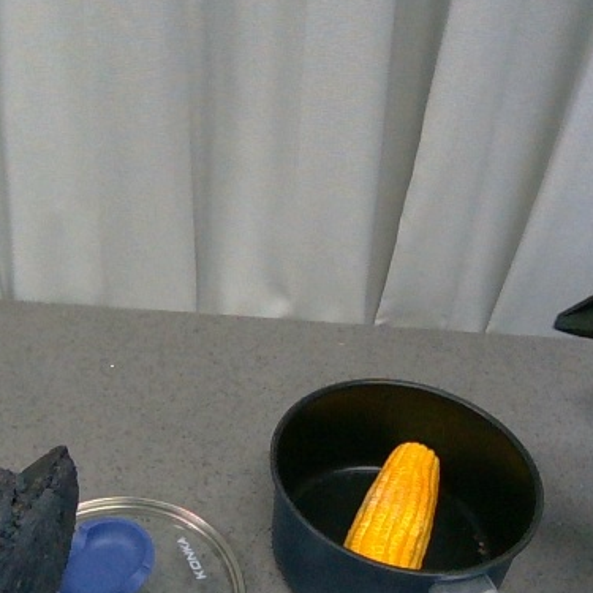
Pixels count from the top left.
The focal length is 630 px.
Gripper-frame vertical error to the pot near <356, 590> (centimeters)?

22.3 cm down.

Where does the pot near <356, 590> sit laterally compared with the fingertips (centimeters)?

3.5 cm right.

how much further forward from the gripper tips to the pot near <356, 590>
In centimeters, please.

16.1 cm.

